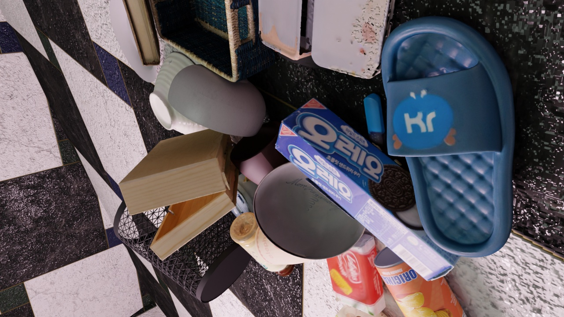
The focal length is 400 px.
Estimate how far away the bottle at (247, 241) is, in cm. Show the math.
Endpoints: (238, 215), (284, 276)
True size ~ 13.6 cm
Size in pixels = sqrt((284 - 238)**2 + (276 - 215)**2) = 76 px
Distance from the camera = focal length * true size / size in pixels = 400 * 13.6 / 76 = 71.6 cm
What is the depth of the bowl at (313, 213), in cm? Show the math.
Endpoints: (261, 180), (343, 252)
True size ~ 14.6 cm
Size in pixels = sqrt((343 - 261)**2 + (252 - 180)**2) = 109 px
Distance from the camera = focal length * true size / size in pixels = 400 * 14.6 / 109 = 53.6 cm
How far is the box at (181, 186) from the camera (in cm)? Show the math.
Endpoints: (129, 213), (230, 139)
True size ~ 19.1 cm
Size in pixels = sqrt((230 - 129)**2 + (213 - 139)**2) = 125 px
Distance from the camera = focal length * true size / size in pixels = 400 * 19.1 / 125 = 61.1 cm
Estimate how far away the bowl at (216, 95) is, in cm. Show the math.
Endpoints: (170, 85), (264, 116)
True size ~ 13.7 cm
Size in pixels = sqrt((264 - 170)**2 + (116 - 85)**2) = 99 px
Distance from the camera = focal length * true size / size in pixels = 400 * 13.7 / 99 = 55.4 cm
